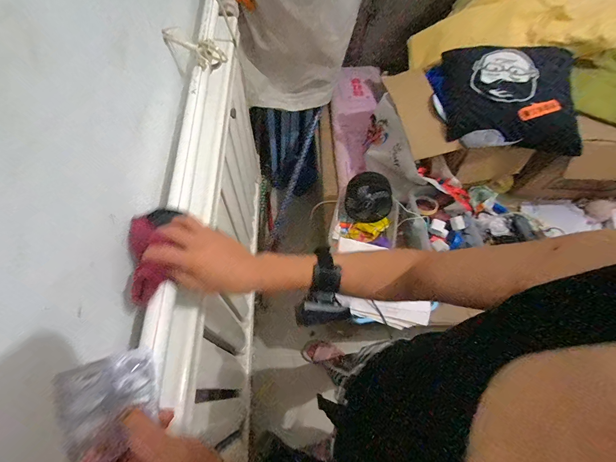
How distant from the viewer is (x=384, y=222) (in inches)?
40.36

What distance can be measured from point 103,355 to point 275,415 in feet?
3.463

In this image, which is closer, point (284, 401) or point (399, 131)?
point (399, 131)

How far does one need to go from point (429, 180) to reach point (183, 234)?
0.846 metres

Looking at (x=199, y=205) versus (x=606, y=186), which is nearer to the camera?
(x=199, y=205)

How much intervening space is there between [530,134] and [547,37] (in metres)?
0.431

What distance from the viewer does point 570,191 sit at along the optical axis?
1147mm

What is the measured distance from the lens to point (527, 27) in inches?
40.12

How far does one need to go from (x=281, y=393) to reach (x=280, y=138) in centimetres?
115.8

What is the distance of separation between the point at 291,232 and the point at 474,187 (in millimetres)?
766

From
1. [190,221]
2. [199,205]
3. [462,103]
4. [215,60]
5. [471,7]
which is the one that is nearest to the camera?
[190,221]

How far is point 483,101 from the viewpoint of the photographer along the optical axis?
888mm

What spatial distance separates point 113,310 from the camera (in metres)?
0.355

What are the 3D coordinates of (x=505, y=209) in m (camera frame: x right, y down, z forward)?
(0.778, -0.085, 1.148)

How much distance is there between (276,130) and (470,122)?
85.4cm

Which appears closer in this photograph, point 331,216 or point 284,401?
point 331,216

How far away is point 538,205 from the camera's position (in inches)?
47.29

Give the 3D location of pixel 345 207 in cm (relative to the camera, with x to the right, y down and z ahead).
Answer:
(13.0, -8.3, 101.7)

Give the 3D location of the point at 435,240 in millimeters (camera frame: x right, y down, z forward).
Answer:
(431, 31, 987)

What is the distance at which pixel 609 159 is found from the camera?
972 mm

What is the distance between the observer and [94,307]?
330 mm

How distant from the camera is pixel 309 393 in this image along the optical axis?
122.8 centimetres

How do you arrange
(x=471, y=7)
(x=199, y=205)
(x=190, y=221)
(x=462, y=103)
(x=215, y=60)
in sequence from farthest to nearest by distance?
(x=471, y=7)
(x=462, y=103)
(x=215, y=60)
(x=199, y=205)
(x=190, y=221)
